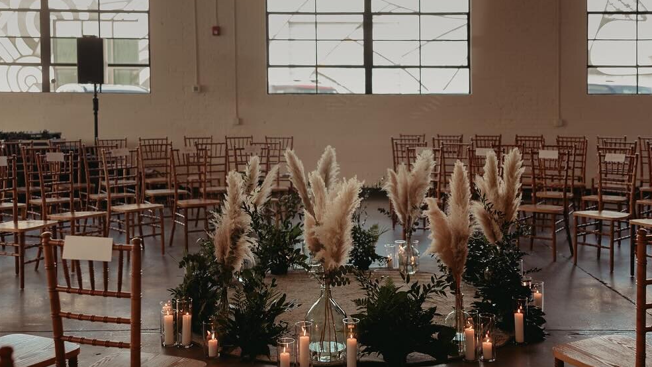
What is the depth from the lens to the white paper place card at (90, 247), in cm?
247.5
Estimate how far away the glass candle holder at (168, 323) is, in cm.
416.8
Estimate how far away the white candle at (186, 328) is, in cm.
416.0
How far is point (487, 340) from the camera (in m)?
3.963
